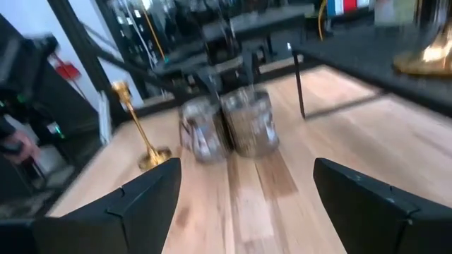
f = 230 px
I want to know how far the brass candlestick seen at (x=156, y=155) is from the camera. Report lengths in inches. Tell me briefly. Estimated at 17.5 inches.
In which direction and by how much should the end effector translate sideways to align with the brass candlestick seen at (x=156, y=155)? Report lengths in inches. Answer in a sentence. My estimate is 6.2 inches to the left.
